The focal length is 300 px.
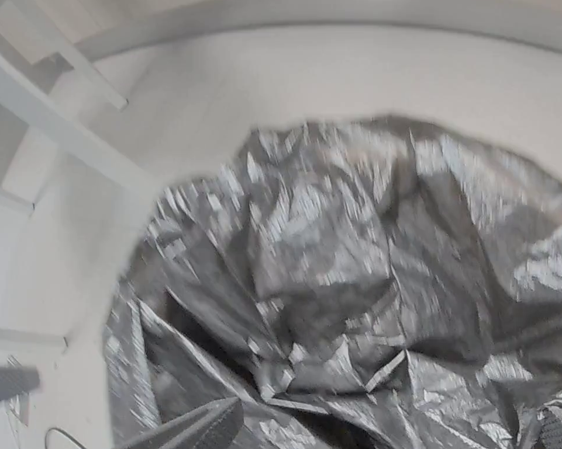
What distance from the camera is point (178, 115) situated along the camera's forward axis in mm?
583

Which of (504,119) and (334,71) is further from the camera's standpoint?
(334,71)

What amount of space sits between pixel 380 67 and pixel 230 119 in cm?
26.5

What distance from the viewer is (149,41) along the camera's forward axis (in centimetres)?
75.2

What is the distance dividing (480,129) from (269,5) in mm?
474

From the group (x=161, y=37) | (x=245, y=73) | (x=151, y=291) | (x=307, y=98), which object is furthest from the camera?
(x=161, y=37)

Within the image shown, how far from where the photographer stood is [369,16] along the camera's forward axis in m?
0.502

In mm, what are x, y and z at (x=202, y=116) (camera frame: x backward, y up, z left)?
(-555, 192, 147)

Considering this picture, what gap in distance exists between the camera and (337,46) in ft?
1.684

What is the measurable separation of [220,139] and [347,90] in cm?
22.0

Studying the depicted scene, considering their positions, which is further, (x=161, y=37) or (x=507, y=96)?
(x=161, y=37)

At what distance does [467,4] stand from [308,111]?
0.327 metres

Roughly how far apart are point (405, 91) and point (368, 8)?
206 mm

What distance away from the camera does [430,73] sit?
42.5 cm

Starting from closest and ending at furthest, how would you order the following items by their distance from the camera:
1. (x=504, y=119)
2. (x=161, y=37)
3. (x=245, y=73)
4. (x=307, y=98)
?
(x=504, y=119) → (x=307, y=98) → (x=245, y=73) → (x=161, y=37)

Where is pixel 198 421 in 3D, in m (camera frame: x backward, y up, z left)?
(-0.078, -0.054, 0.026)

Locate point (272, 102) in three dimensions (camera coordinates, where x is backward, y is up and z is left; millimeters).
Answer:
(-507, 203, 21)

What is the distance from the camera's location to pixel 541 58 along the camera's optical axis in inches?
14.48

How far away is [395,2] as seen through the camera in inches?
17.62

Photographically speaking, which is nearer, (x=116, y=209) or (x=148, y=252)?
(x=148, y=252)

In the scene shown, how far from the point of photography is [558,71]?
0.348m

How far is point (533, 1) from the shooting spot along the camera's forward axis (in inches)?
11.26

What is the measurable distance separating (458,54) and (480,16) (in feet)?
0.278
